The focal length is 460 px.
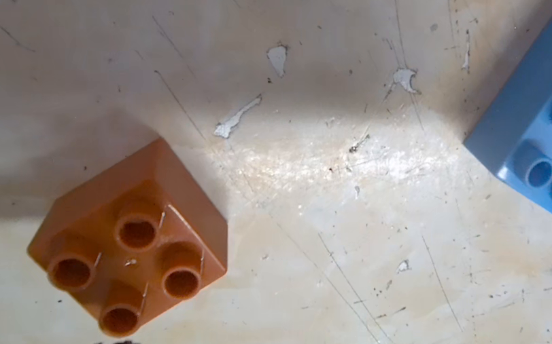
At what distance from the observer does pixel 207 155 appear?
0.126 m

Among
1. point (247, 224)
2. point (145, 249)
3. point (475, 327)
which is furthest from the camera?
point (475, 327)

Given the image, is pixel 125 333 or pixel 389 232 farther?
pixel 389 232

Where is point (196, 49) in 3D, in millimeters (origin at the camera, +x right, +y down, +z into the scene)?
(-18, -28, 113)

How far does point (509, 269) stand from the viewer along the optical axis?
0.518 feet

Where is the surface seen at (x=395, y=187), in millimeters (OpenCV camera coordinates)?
(37, 4, 137)

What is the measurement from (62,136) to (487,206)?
12.4cm

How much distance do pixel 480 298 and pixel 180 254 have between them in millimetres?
111

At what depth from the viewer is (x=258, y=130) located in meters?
0.124

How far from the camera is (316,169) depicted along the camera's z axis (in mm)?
131

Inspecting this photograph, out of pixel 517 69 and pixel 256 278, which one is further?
pixel 256 278

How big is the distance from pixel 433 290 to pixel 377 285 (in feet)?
0.071

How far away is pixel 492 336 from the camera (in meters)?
0.172

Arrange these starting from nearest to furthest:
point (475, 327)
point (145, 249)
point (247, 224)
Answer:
point (145, 249) < point (247, 224) < point (475, 327)

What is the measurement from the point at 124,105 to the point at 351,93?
0.057 meters

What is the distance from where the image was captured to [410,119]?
0.127 meters

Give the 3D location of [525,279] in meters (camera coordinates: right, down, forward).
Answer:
(0.093, 0.037, 0.161)

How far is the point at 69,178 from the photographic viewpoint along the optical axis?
0.125 metres

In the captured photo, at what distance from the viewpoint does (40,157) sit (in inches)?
4.81

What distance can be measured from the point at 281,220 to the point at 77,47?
6.7 cm

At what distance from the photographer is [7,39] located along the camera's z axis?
0.109 metres

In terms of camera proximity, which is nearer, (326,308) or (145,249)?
(145,249)

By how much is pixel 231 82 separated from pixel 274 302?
0.070 m
